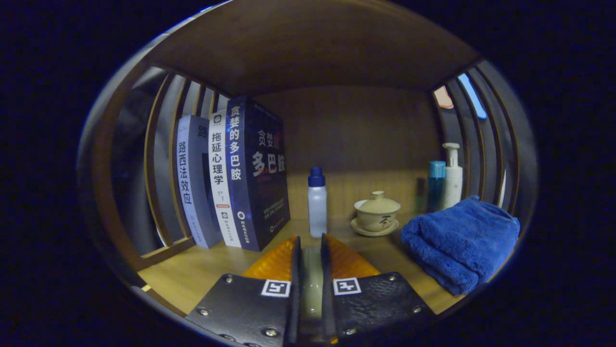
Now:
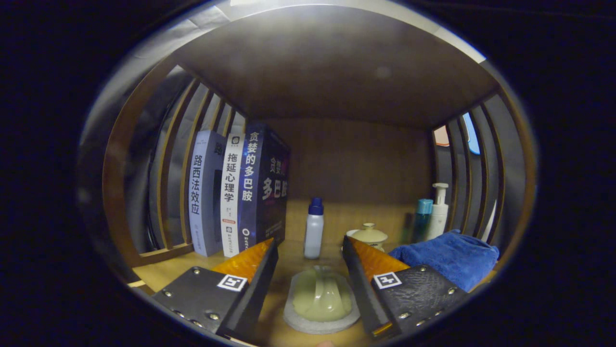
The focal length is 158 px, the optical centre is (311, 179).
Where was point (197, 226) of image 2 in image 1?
[192, 217]
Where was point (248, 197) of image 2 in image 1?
[237, 176]
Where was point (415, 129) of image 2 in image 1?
[414, 90]
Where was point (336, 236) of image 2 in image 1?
[344, 210]
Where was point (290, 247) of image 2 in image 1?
[297, 227]
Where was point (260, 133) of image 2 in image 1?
[241, 106]
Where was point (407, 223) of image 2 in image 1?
[420, 190]
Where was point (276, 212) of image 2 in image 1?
[275, 189]
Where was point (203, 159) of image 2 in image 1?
[187, 145]
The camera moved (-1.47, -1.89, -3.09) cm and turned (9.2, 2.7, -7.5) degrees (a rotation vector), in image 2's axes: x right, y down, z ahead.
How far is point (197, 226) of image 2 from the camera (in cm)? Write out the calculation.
In image 1: (192, 217)
Lens distortion: too large to triangulate
Depth ≈ 19.9 cm
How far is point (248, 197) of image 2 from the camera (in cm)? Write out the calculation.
In image 1: (237, 176)
Lens distortion: too large to triangulate
Depth ≈ 22.3 cm
